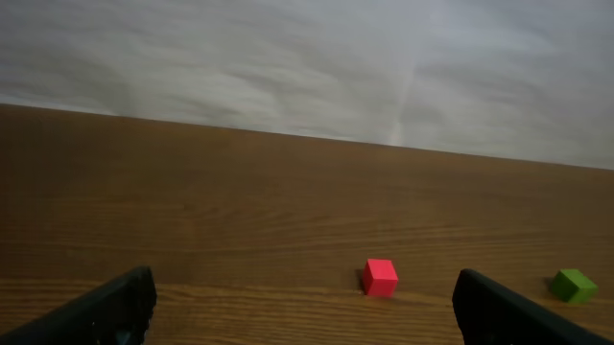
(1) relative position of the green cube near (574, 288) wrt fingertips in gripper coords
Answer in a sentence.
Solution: For the tool tip to get to the green cube near (574, 288), move it 29.0 centimetres right, 19.1 centimetres down and 19.5 centimetres forward.
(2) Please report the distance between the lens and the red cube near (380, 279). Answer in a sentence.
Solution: Looking through the camera, the red cube near (380, 279) is about 30.4 centimetres away.
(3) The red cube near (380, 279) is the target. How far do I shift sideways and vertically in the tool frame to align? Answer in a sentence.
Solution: Aligning the claw with the red cube near (380, 279) in the end effector's frame takes 6.8 centimetres right and 15.4 centimetres down.
